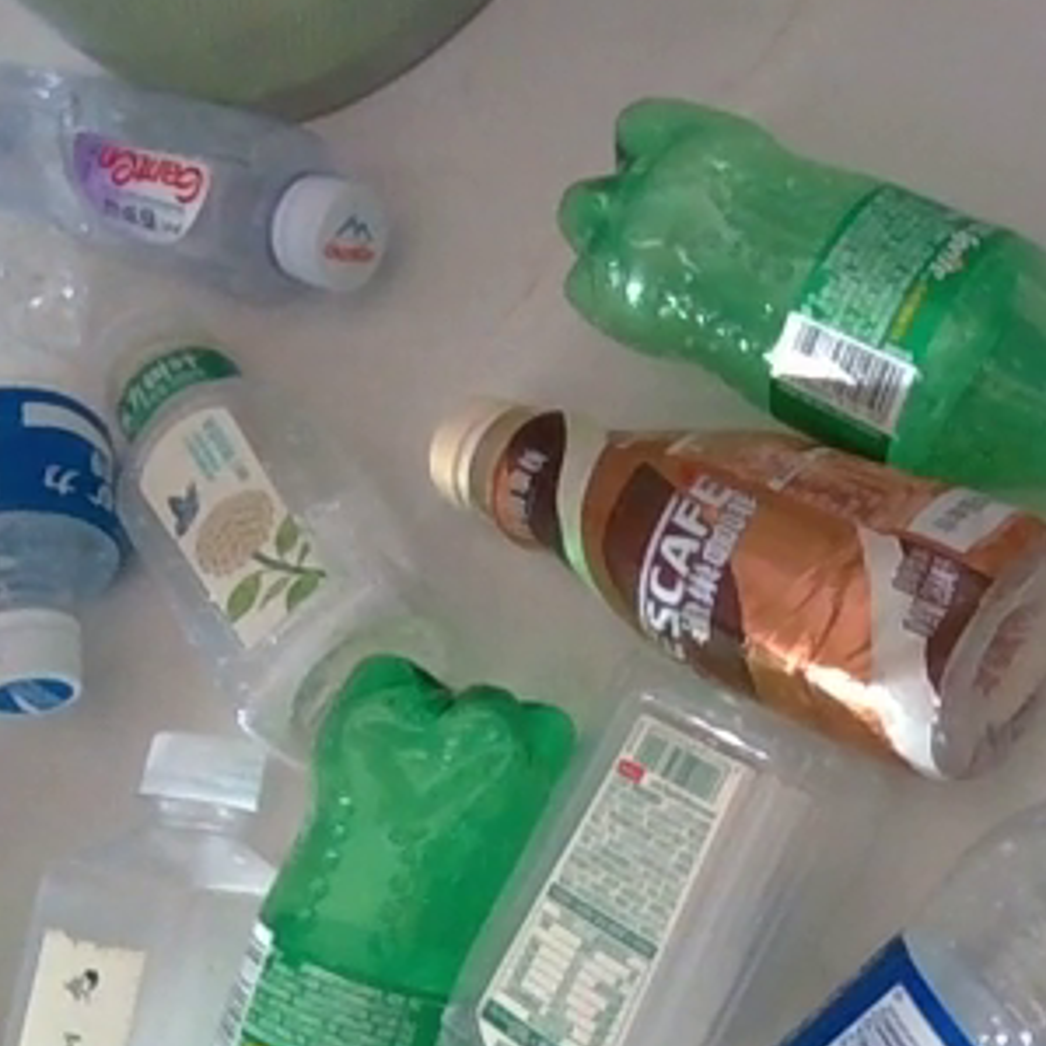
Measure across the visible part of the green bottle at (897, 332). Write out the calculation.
Physical size ≈ 5.6 cm
Endpoints: (848, 450), (949, 211)
Apparent size = √((949 - 848)² + (450 - 211)²) = 259 px
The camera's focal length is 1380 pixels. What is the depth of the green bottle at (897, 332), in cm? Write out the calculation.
Distance = focal length × physical size / apparent size = 1380 × 5.6 / 259 = 29.8 cm
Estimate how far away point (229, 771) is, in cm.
35.4
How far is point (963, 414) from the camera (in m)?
0.292
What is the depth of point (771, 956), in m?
0.274
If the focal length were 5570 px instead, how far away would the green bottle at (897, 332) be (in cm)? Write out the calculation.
Distance = focal length × physical size / apparent size = 5570 × 5.6 / 259 = 120.4 cm
